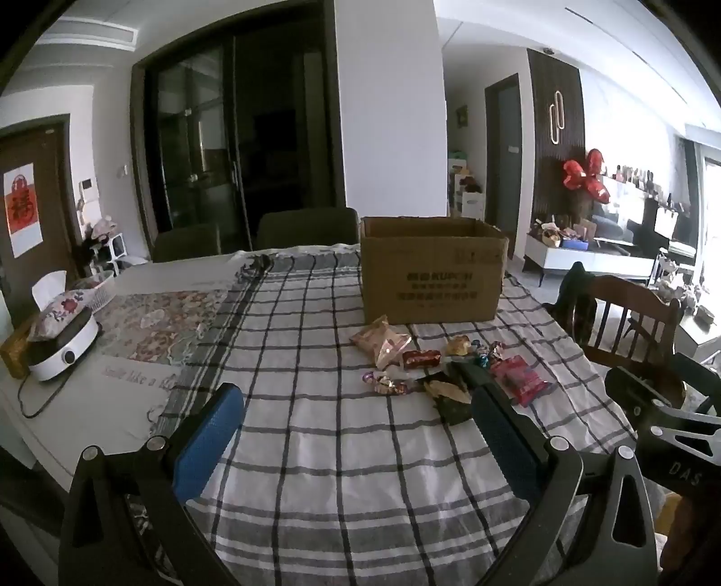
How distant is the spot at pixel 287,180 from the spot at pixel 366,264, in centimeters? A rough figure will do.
The distance is about 152 centimeters.

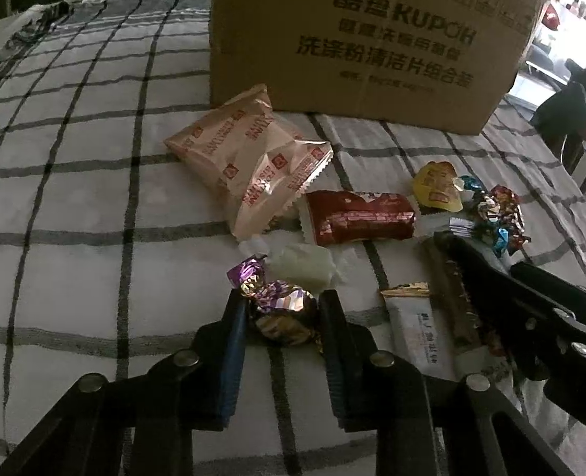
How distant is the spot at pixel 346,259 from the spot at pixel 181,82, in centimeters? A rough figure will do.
The distance is about 18 centimeters.

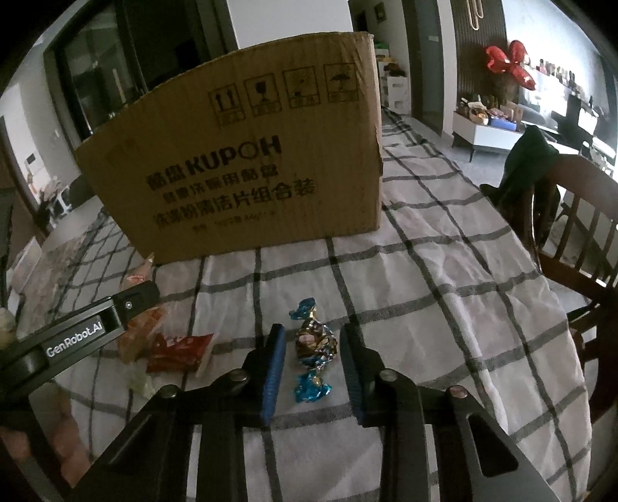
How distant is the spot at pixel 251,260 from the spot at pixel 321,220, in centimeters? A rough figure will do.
The distance is about 7 centimeters.

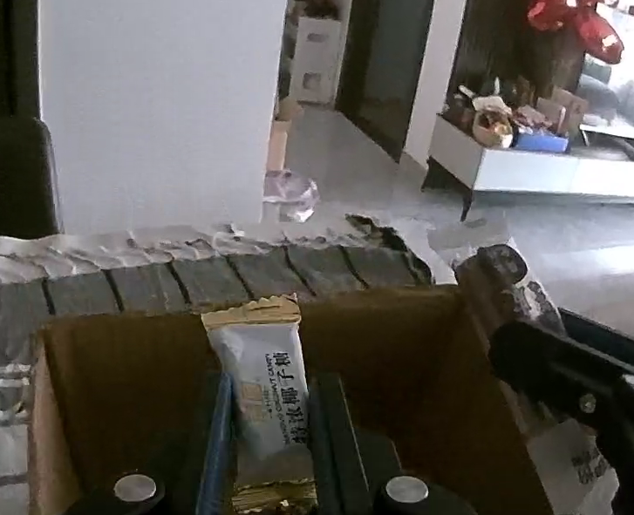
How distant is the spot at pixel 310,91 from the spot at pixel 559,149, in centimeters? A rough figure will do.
The distance is about 177 centimeters.

